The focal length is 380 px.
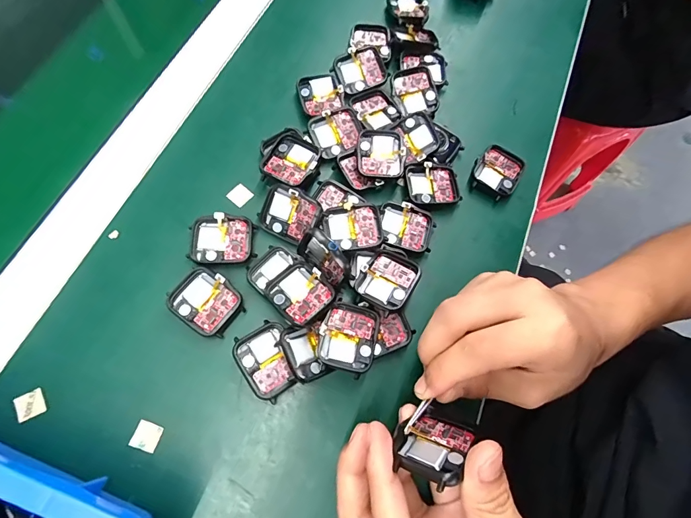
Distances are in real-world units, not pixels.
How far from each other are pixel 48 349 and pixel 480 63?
431 millimetres

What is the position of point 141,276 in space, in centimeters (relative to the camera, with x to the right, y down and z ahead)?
(-14.3, 1.2, 26.4)

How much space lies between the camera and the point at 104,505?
0.18 metres

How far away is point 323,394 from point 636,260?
27.9 cm

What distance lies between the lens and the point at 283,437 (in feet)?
0.80

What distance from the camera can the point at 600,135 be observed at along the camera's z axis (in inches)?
32.19

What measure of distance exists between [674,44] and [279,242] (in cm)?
71.0

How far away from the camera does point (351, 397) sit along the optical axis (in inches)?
9.98

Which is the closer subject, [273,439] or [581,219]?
[273,439]

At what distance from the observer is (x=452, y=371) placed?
7.92 inches

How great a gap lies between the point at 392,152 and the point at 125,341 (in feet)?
0.77

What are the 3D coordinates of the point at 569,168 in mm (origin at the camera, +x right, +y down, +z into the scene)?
(536, -218, 904)

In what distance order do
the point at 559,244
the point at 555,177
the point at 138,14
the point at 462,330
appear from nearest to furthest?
the point at 462,330 < the point at 138,14 < the point at 555,177 < the point at 559,244

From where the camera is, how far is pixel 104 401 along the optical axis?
240mm

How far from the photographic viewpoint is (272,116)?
321mm

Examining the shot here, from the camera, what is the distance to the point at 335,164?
302 mm

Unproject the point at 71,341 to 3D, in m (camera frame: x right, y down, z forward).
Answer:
(-0.182, 0.055, 0.251)

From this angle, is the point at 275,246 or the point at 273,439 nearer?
the point at 273,439

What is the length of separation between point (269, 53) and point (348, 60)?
75 mm

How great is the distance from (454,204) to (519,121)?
0.11 m

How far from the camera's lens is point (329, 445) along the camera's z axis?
243mm

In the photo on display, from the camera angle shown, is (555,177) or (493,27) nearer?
(493,27)

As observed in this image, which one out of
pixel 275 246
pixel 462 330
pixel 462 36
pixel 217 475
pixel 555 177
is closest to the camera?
pixel 462 330
